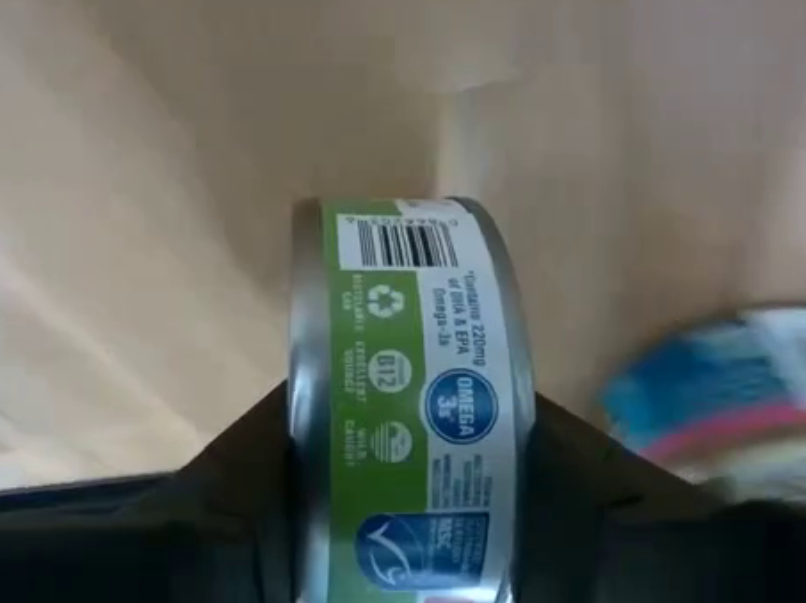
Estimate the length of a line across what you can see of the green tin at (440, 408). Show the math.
Actual size ≈ 3.3 cm
Edges: (289, 408), (532, 408)
Size in the image = 532 - 289 = 243 px
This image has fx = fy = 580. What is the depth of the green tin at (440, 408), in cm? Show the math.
Distance = focal length · actual size / size in the image = 580 · 3.3 / 243 = 7.9 cm
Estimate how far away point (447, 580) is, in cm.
7.7
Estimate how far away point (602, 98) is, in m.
0.111
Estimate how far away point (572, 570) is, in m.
0.066
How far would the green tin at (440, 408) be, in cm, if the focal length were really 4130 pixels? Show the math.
Distance = focal length · actual size / size in the image = 4130 · 3.3 / 243 = 56.1 cm
